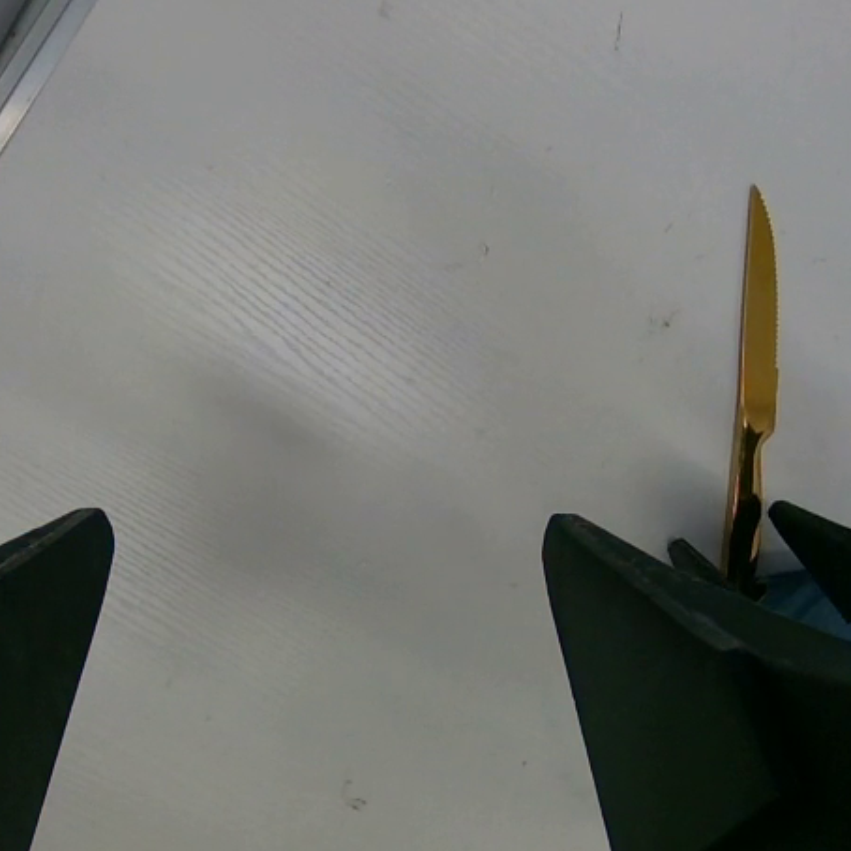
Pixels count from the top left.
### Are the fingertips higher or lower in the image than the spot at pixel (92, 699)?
higher

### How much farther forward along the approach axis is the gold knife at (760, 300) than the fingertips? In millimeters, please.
194 millimeters

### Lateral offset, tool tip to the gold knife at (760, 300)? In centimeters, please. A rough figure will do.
20 centimeters to the right

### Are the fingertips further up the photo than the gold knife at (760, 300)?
no

